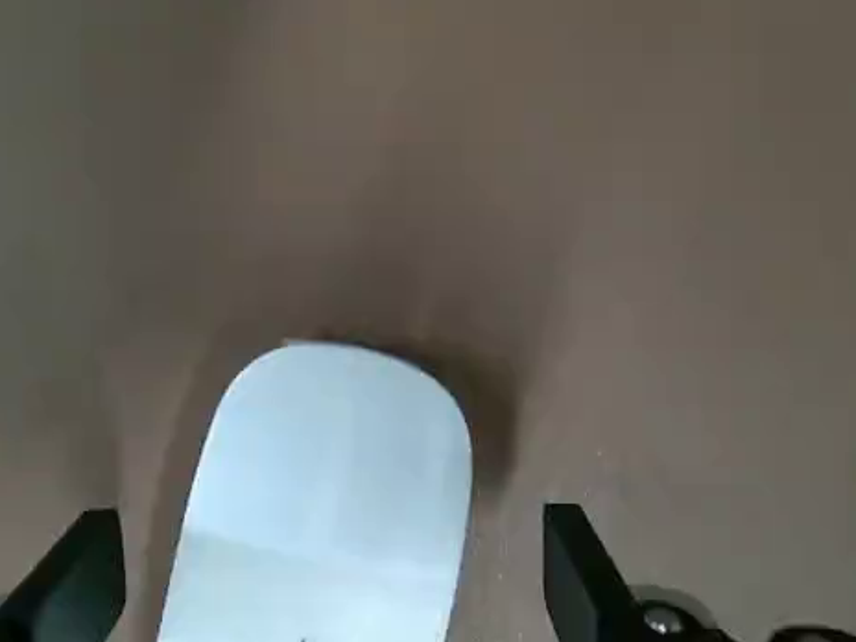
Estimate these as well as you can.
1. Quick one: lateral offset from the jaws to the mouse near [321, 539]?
left: 0.3 centimeters
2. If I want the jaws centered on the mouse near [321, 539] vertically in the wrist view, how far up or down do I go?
down: 0.3 centimeters
